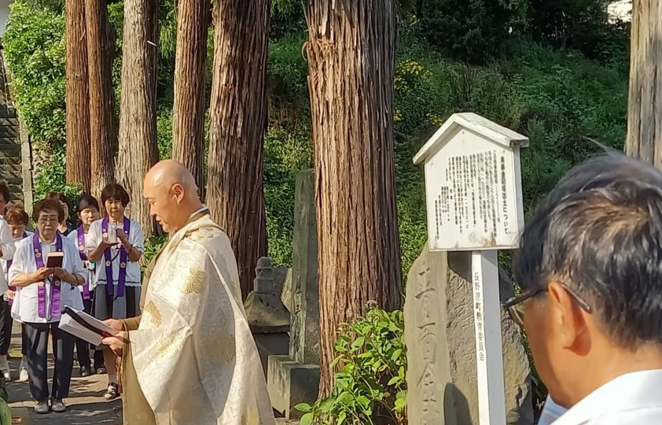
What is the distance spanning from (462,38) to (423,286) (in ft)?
67.4

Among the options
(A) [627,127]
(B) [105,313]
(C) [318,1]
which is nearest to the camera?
(A) [627,127]

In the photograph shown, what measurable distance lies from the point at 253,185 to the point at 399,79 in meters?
13.0

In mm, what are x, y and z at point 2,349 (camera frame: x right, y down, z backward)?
(-3332, 1393, -11601)

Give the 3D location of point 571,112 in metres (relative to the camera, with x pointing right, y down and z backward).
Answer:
(4.95, -2.05, -23.87)

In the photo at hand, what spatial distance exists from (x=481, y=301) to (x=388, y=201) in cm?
276

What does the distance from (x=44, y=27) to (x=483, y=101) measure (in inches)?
482

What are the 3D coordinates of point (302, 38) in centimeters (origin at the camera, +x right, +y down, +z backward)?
(-63, -383, -2520)

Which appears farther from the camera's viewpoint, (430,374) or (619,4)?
(619,4)

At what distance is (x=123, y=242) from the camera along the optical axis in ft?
37.4

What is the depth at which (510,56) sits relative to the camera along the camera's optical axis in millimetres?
26422

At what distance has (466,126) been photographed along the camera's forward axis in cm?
489

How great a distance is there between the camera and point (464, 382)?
19.0 feet

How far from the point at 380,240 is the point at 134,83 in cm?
926

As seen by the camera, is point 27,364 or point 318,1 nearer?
point 318,1

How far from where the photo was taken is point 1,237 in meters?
10.7

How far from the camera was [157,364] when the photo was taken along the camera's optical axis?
549 cm

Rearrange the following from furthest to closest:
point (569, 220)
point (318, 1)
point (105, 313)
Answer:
point (105, 313) → point (318, 1) → point (569, 220)

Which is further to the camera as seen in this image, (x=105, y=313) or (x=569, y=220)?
(x=105, y=313)

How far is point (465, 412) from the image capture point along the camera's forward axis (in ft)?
19.2

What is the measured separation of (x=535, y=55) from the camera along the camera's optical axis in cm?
2624

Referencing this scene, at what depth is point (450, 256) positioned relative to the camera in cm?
577

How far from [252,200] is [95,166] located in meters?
8.98
